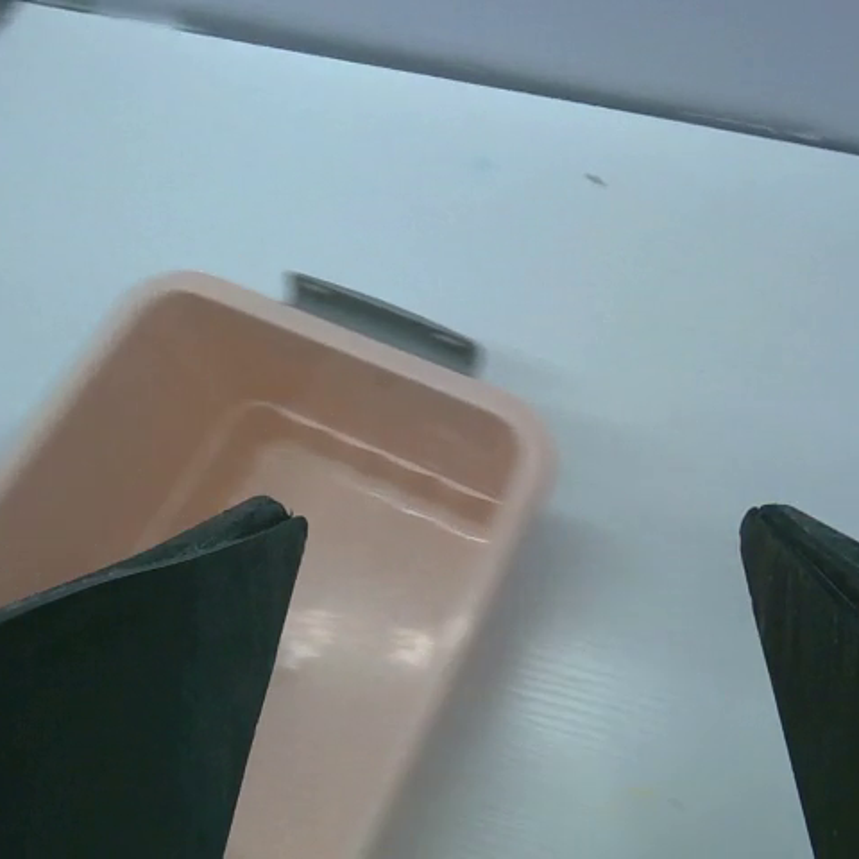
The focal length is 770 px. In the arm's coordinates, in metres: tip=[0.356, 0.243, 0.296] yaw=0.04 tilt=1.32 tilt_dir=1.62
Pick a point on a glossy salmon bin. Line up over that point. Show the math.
Glossy salmon bin: at (229, 401)
Where the gripper would land: (541, 695)
Offset right in the image ~ -0.170 m
Offset up in the image ~ 0.146 m
Image right, in the arm's axes = (cos(yaw), sin(yaw)) = (cos(0.04), sin(0.04)) = (0.999, 0.040)
Image up, in the arm's axes = (-sin(yaw), cos(yaw)) = (-0.040, 0.999)
Move = offset right * image right + offset up * image up = -0.170 * (0.999, 0.040) + 0.146 * (-0.040, 0.999) = (-0.176, 0.139) m
Goal = tip + move = (0.356, 0.243) + (-0.176, 0.139) = (0.180, 0.382) m
Distance to move = sqrt((-0.176)**2 + 0.139**2) = 0.224 m
Already lined up (within 0.02 m)? 0.224 >= 0.02, so no
